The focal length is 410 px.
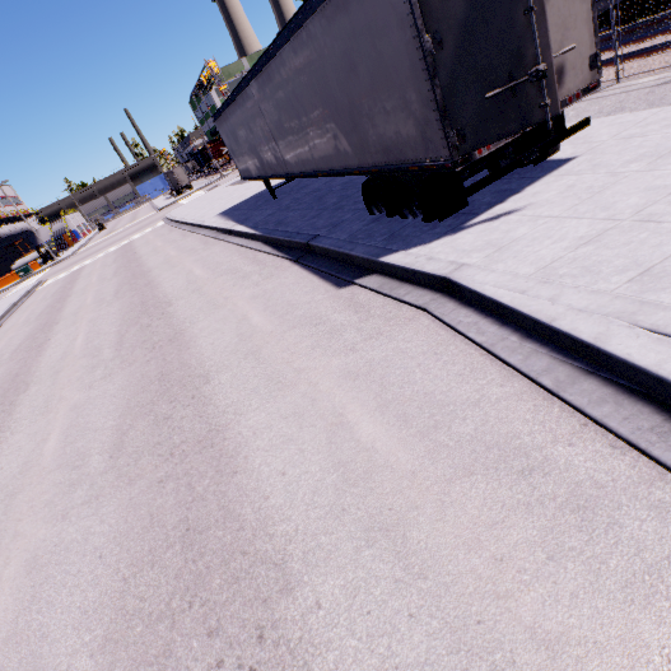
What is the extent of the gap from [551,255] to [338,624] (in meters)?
3.97

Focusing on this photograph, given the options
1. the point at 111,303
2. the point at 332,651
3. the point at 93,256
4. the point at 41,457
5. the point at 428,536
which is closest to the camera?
the point at 332,651

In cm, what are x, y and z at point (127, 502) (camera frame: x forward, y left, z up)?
(431, 221, -177)

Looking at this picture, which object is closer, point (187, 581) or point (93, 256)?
point (187, 581)

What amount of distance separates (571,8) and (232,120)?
11.8 m

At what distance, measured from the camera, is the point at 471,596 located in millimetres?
2351

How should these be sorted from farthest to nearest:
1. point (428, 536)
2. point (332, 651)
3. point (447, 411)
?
1. point (447, 411)
2. point (428, 536)
3. point (332, 651)

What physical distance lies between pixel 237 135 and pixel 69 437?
12.6 m

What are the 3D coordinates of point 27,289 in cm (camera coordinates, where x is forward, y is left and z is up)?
(2990, 2324, 348)

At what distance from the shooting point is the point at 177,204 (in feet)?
150

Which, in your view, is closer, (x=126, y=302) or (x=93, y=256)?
(x=126, y=302)

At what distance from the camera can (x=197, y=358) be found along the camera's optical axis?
22.1 ft

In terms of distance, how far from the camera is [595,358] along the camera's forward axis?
321cm

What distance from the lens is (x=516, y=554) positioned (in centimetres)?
244

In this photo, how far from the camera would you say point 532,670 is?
200 centimetres

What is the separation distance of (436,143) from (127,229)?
47264 millimetres

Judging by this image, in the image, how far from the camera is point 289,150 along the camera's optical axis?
10.8 meters

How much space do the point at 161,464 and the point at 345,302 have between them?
3309 mm

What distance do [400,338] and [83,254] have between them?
4708 centimetres

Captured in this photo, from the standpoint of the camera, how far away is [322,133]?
27.7 ft

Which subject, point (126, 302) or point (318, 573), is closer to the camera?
point (318, 573)

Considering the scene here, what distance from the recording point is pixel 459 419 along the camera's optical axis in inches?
135

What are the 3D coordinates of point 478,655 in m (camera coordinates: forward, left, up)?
(2.13, -0.72, -1.61)
